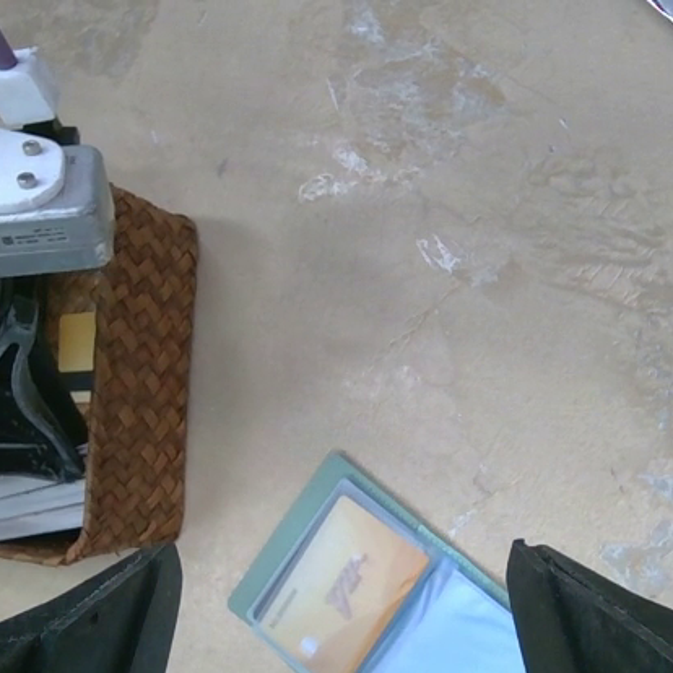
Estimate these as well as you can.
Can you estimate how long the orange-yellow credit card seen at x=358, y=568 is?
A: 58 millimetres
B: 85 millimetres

B

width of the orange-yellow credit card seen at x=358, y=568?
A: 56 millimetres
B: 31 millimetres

A

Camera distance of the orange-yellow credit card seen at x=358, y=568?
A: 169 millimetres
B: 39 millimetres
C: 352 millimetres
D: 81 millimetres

C

